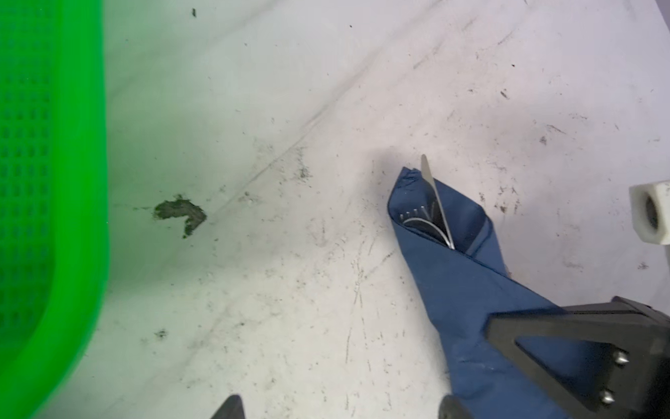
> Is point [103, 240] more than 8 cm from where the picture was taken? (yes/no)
Yes
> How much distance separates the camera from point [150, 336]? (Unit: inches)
8.3 in
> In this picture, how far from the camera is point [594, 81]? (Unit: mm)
362 mm
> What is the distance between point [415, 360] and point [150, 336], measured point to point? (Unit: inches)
7.0 in
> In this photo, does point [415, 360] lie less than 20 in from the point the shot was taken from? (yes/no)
Yes
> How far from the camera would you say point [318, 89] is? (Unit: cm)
28.2 cm
